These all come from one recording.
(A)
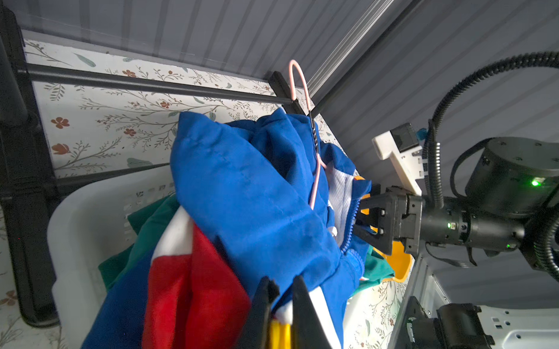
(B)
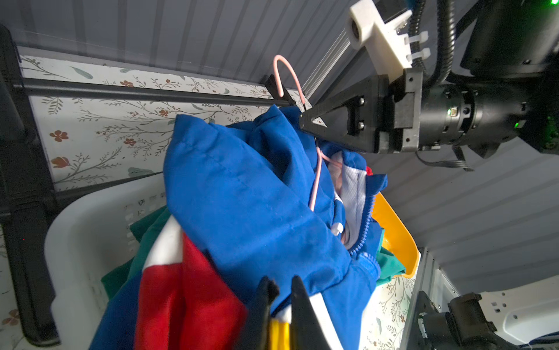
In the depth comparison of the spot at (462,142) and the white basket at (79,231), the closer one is the white basket at (79,231).
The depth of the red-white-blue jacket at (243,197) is 4.7 inches.
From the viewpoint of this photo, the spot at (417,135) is 6.6 inches away.
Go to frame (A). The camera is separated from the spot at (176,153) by 5.0 inches.
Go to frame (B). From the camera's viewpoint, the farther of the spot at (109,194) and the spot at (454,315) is the spot at (454,315).
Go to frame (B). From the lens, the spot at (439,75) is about 6.2 inches away.
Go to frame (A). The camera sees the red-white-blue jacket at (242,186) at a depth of 5.1 inches.
